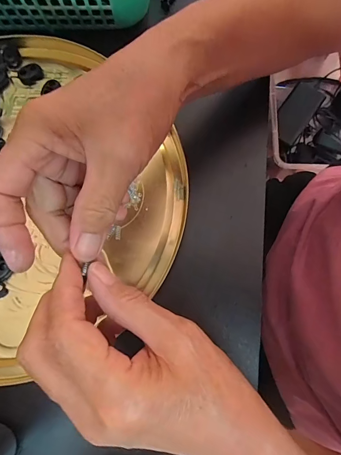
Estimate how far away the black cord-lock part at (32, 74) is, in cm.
30.4
